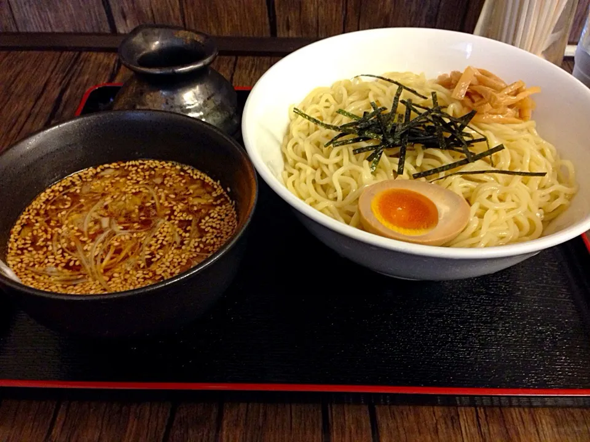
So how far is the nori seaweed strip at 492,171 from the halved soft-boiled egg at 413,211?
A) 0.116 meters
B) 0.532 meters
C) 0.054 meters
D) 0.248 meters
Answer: C
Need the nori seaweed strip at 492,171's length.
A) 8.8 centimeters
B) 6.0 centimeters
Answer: B
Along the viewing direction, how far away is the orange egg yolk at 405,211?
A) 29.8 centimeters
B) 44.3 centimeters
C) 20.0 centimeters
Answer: A
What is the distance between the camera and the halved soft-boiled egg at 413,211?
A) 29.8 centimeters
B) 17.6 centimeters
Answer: A
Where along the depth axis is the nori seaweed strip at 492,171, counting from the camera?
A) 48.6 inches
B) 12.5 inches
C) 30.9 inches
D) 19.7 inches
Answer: B
